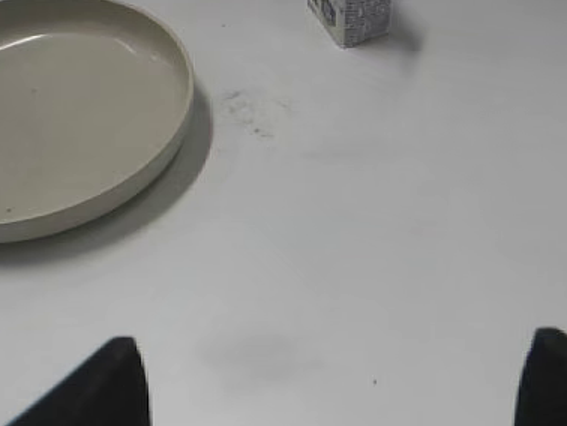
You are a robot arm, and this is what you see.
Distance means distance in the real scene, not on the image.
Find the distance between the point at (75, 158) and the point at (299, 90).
Approximately 0.133 m

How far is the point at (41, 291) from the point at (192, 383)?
Approximately 0.095 m

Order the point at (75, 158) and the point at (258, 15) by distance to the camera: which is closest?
The point at (75, 158)

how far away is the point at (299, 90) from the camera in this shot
Approximately 0.443 m

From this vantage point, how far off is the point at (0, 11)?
Approximately 0.474 m

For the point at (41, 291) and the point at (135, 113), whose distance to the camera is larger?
The point at (135, 113)

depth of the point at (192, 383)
Approximately 0.327 m

